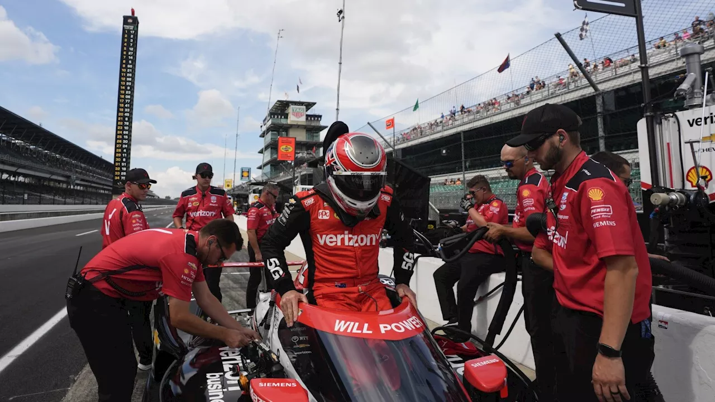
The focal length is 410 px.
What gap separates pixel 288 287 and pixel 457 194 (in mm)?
9970

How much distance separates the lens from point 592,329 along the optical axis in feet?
6.23

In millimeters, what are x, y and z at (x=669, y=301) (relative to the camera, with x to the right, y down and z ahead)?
(2560, 827, 3369)

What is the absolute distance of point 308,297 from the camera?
96.1 inches

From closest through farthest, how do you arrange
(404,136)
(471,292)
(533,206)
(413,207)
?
(533,206), (471,292), (413,207), (404,136)

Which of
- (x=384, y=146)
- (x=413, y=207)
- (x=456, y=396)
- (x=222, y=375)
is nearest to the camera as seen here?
(x=456, y=396)

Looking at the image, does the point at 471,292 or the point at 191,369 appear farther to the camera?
the point at 471,292

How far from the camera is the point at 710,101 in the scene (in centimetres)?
399

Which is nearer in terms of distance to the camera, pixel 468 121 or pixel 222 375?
pixel 222 375

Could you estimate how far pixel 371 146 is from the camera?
233cm

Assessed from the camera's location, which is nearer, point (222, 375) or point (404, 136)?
point (222, 375)

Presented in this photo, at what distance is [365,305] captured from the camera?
234 cm

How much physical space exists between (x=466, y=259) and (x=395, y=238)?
183 centimetres

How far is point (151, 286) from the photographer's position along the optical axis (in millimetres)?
2828

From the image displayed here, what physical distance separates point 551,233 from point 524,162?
1771mm

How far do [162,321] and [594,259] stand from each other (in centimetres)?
297

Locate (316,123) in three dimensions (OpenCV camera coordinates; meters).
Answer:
(-7.64, -14.50, 76.38)

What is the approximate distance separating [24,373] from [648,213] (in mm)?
6580

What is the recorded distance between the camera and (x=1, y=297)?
21.6ft

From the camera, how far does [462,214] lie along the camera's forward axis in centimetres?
757

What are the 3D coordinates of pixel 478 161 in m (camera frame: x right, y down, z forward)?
(4.81, -1.57, 16.34)

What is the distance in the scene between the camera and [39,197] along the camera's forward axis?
32.1 m

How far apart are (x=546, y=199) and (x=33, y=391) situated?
13.6ft
